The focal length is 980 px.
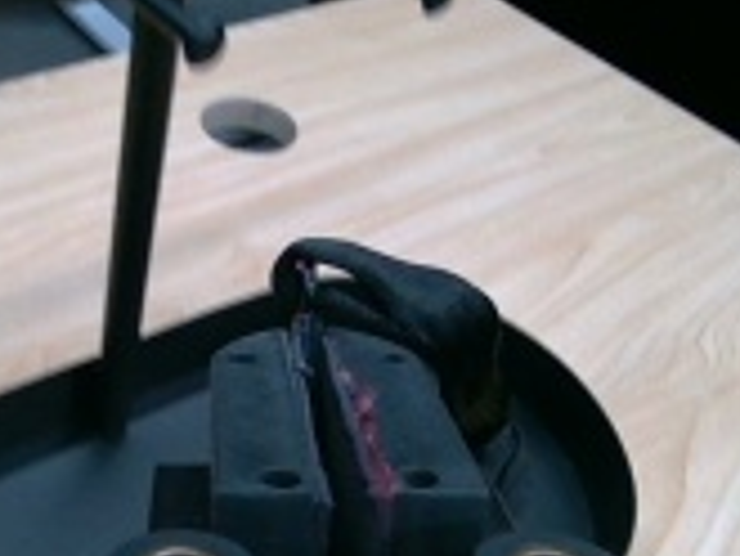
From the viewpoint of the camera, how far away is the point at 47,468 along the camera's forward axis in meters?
0.31

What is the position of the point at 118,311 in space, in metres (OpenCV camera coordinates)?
(-0.075, 0.010, 0.283)

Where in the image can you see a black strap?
(396, 302)

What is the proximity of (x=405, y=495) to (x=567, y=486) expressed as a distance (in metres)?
0.30

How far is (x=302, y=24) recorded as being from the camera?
58.8 cm

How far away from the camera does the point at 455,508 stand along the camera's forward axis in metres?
0.08

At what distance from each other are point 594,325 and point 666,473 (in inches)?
3.14

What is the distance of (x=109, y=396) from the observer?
0.31m

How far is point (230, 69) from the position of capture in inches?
20.94

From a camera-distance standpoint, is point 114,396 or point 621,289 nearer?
point 114,396

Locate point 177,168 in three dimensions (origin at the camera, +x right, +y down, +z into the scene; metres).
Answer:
(-0.091, -0.051, 0.454)

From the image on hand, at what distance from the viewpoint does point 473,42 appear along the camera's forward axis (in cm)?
61.9

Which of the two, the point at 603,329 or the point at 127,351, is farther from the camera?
the point at 603,329

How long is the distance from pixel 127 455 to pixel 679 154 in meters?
0.38

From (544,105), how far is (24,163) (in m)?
0.29

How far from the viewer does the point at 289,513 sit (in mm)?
77

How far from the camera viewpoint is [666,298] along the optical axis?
18.45 inches

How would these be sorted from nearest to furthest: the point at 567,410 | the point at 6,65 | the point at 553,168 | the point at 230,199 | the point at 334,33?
the point at 567,410, the point at 230,199, the point at 553,168, the point at 334,33, the point at 6,65
